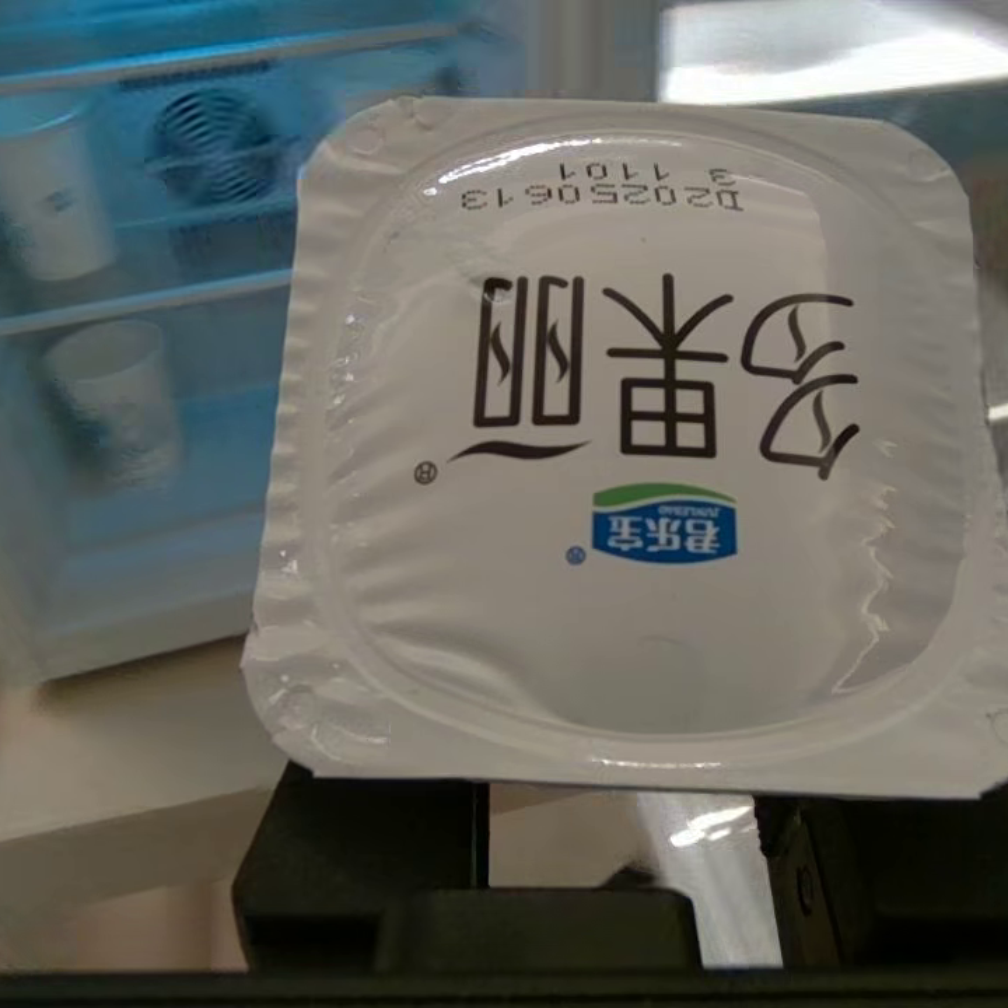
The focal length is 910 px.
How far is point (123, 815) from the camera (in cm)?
49.9
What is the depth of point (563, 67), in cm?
35.0
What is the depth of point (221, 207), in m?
0.609
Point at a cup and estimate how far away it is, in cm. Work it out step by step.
Position in the image: (17, 135)
Edges: (12, 96), (45, 279)
Apparent span = √((45 − 12)² + (279 − 96)²) = 186 px
Physical span ≈ 10.0 cm
Distance from the camera = focal length × physical span / apparent span = 910 × 10.0 / 186 = 48.9 cm
